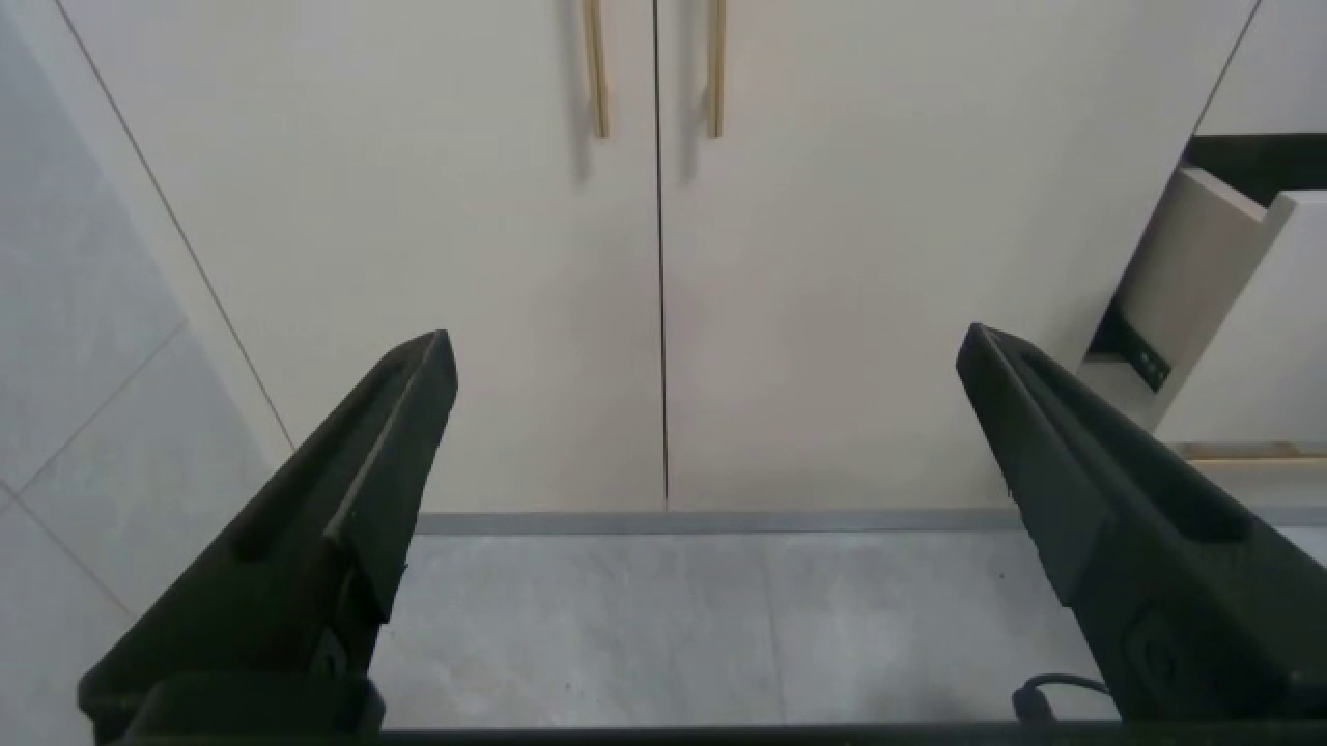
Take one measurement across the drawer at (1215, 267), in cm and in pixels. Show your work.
True size ≈ 25.4 cm
Endpoints: (1215, 137), (1215, 442)
Size in pixels = 442 - 137 = 305 px
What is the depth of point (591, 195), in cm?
54.5
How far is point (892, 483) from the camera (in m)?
0.770
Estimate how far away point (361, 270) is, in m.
0.588
